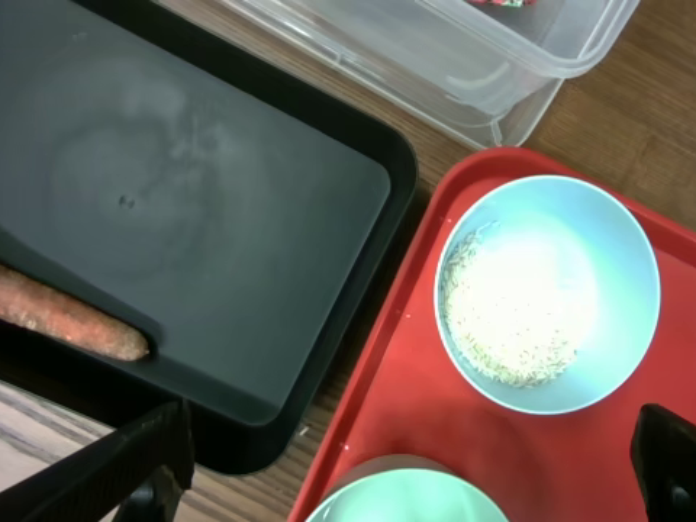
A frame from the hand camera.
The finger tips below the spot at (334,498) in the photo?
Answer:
No.
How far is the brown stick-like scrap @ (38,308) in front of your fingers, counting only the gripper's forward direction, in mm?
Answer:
122
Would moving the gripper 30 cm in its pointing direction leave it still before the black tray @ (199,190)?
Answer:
No.
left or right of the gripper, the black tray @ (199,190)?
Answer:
left
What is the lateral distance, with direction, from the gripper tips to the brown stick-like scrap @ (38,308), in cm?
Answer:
18.2 to the left
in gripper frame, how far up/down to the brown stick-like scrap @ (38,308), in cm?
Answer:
4.7 down
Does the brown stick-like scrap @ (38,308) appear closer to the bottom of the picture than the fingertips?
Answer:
No.
